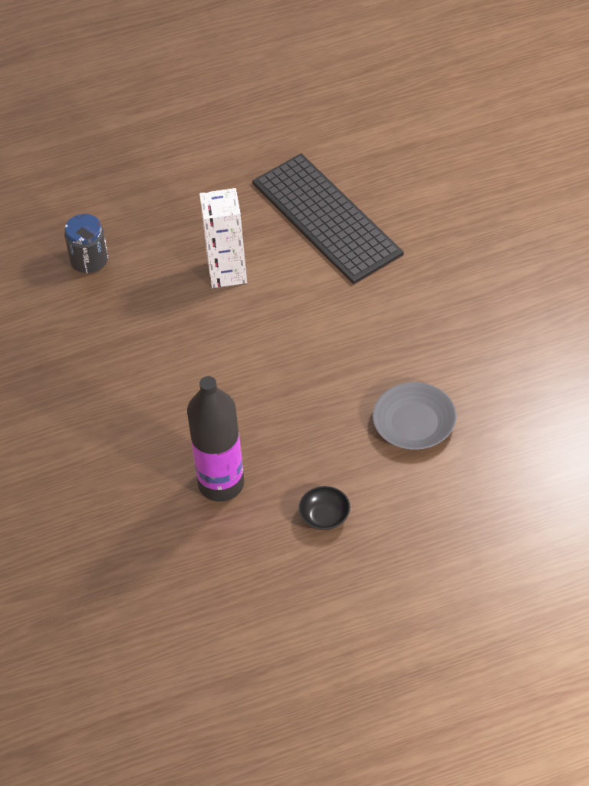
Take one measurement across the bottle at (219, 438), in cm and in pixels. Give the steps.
Physical size ≈ 8.5 cm
Edges: (192, 441), (238, 436)
Apparent size = sqrt((238 - 192)^2 + (441 - 436)^2) = 46 px
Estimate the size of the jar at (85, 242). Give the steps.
Physical size ≈ 12.2 cm
Edges: (80, 214), (91, 272)
Apparent size = sqrt((91 - 80)^2 + (272 - 214)^2) = 59 px
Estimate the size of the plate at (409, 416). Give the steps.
Physical size ≈ 15.9 cm
Edges: (373, 416), (455, 416)
Apparent size = 455 - 373 = 82 px
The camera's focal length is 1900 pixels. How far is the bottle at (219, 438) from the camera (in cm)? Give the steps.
Distance = focal length * physical size / apparent size = 1900 * 8.5 / 46 = 351.1 cm
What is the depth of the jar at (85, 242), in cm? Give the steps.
Distance = focal length * physical size / apparent size = 1900 * 12.2 / 59 = 392.9 cm
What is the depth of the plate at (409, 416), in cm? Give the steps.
Distance = focal length * physical size / apparent size = 1900 * 15.9 / 82 = 368.4 cm
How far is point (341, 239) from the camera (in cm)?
393.2
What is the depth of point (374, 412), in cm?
364.9
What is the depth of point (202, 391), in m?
3.35
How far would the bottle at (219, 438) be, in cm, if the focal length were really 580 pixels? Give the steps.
Distance = focal length * physical size / apparent size = 580 * 8.5 / 46 = 107.2 cm
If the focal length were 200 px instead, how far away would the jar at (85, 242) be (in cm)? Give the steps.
Distance = focal length * physical size / apparent size = 200 * 12.2 / 59 = 41.4 cm
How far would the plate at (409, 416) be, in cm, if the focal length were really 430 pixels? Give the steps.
Distance = focal length * physical size / apparent size = 430 * 15.9 / 82 = 83.4 cm
